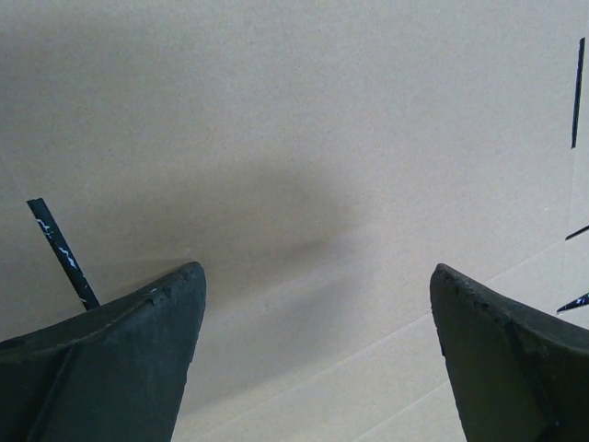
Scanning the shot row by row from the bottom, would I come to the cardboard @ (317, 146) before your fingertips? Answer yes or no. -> No.
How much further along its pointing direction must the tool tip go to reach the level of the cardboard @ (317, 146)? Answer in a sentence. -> In the pointing direction, the distance still to close between the jaws and the cardboard @ (317, 146) is 4.1 cm.
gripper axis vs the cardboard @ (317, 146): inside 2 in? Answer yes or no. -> Yes.
